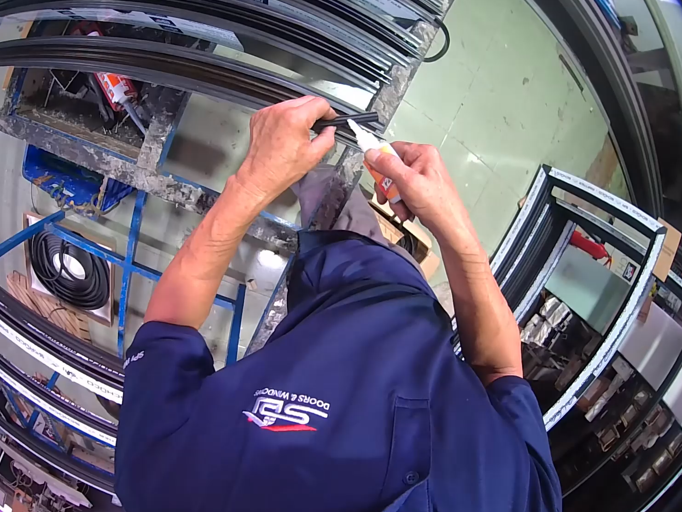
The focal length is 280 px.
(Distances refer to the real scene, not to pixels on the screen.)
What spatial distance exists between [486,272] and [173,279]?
364 millimetres

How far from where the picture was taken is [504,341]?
311 millimetres

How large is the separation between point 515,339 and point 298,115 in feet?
1.24

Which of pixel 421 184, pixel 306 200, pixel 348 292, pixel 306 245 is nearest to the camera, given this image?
pixel 421 184

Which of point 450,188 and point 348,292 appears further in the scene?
point 348,292

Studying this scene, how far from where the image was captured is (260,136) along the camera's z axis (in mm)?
269

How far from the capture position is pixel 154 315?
0.27 metres

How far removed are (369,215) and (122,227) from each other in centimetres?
124.6

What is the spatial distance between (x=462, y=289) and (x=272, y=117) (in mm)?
289

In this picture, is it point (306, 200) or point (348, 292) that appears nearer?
point (348, 292)

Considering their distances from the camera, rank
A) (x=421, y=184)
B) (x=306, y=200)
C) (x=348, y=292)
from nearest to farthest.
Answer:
(x=421, y=184)
(x=348, y=292)
(x=306, y=200)

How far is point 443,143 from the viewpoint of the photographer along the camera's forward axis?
1325 millimetres

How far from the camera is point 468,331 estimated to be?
33.7cm

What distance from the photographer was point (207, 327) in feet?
4.85

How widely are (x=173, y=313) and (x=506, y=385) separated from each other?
408 millimetres

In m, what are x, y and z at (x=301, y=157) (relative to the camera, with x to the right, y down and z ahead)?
(-0.040, -0.100, 0.275)

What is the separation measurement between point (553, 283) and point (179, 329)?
252.1 centimetres

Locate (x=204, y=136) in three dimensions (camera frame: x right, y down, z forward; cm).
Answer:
(-60.1, -53.3, 107.3)

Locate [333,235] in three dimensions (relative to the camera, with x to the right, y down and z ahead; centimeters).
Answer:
(-1.4, -3.8, 52.0)

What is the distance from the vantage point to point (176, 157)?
44.65 inches

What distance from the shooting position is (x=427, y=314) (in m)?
0.35

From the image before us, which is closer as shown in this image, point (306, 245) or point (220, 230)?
point (220, 230)

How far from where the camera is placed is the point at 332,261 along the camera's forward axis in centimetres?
46.1
